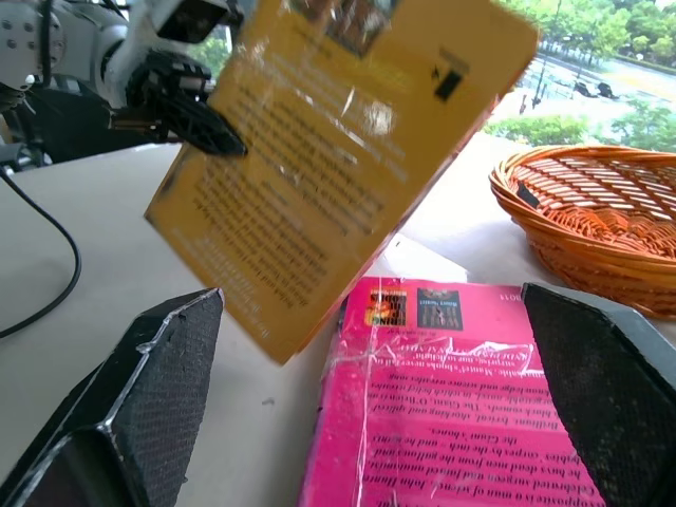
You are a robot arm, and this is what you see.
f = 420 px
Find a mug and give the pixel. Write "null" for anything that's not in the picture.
null

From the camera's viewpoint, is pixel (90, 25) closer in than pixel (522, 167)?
Yes.

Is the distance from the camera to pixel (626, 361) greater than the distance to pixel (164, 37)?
No.

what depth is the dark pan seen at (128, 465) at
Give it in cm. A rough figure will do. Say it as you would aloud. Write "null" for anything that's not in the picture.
null

